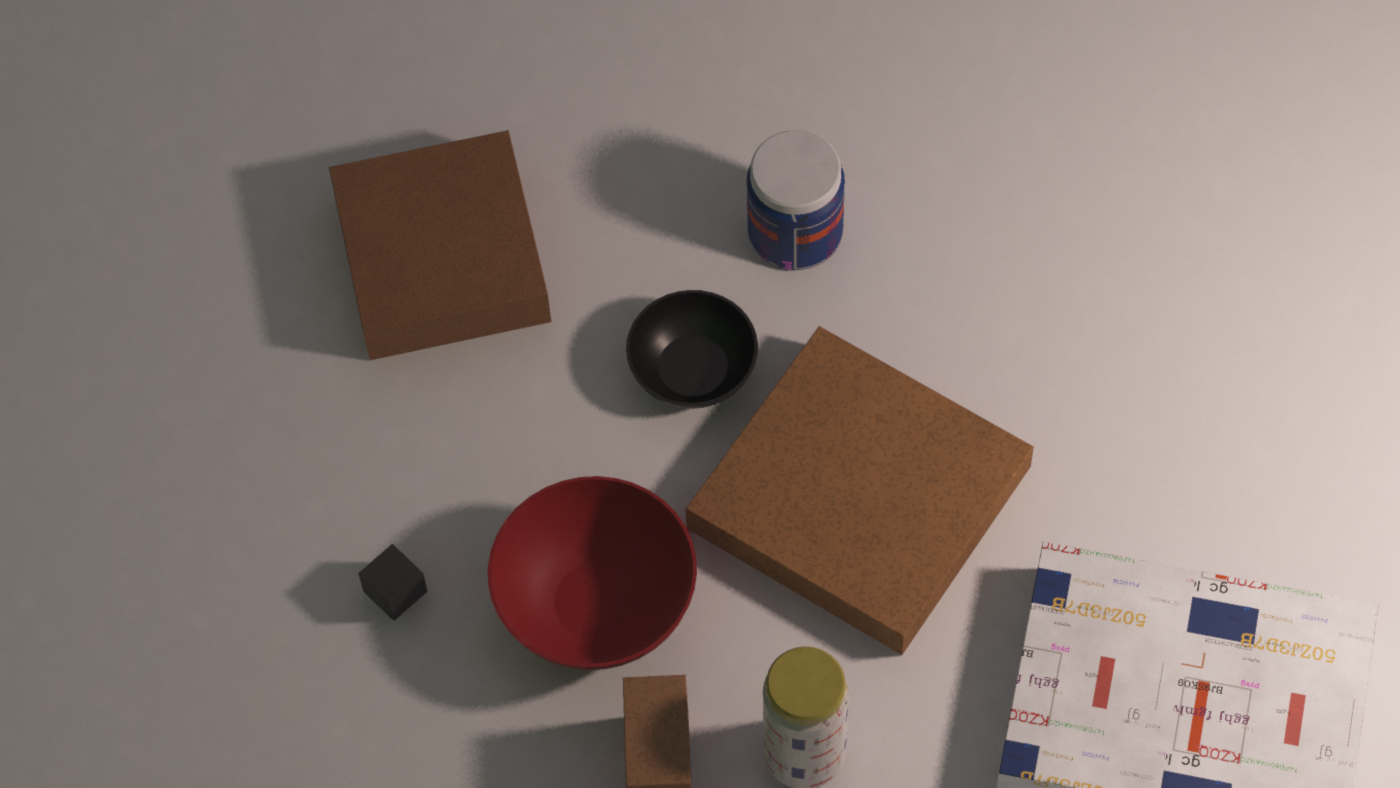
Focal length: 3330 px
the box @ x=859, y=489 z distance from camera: 2.7 m
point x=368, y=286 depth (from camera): 2.8 m
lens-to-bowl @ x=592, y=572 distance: 2.8 m
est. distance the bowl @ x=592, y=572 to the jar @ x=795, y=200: 0.4 m
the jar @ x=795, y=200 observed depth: 2.8 m
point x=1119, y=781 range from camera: 2.6 m
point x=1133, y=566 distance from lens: 2.7 m
